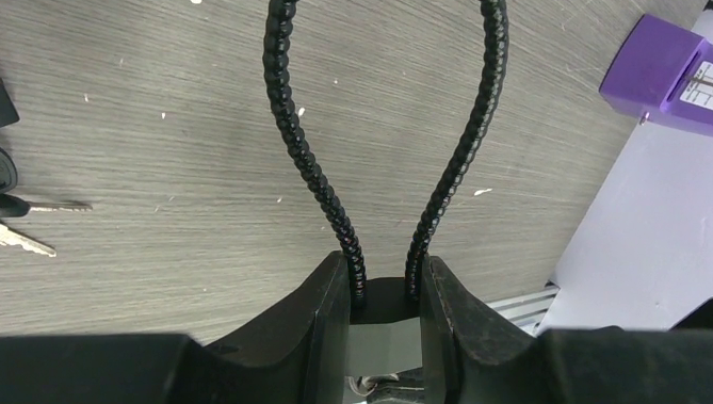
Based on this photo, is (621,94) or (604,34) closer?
(604,34)

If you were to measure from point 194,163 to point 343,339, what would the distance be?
17.8 centimetres

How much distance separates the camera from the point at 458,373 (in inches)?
2.38

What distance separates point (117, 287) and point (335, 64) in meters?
0.18

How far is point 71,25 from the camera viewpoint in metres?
0.20

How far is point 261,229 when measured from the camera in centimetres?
31.9

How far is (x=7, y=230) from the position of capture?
22.8 centimetres

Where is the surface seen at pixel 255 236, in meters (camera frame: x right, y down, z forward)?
(-0.068, 0.023, 0.319)

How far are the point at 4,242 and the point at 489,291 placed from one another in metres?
0.50

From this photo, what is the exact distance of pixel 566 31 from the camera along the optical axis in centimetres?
40.8

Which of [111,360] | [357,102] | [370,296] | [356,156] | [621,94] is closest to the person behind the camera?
[111,360]

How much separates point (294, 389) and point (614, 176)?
70.6 cm

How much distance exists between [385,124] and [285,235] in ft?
0.35

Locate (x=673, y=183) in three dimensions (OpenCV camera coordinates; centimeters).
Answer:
(43.7, -2.5, 60.1)

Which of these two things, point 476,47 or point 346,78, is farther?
point 476,47

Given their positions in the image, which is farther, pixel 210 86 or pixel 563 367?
pixel 210 86

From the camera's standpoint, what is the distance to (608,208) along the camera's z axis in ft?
2.17

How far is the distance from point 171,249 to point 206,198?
0.04 metres

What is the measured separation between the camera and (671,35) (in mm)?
452

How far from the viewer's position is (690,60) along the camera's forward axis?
0.44 metres

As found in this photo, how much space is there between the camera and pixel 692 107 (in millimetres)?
446

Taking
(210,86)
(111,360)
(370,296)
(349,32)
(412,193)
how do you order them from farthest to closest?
1. (412,193)
2. (349,32)
3. (210,86)
4. (370,296)
5. (111,360)

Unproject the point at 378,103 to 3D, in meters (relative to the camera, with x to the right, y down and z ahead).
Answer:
(0.016, -0.069, 0.325)
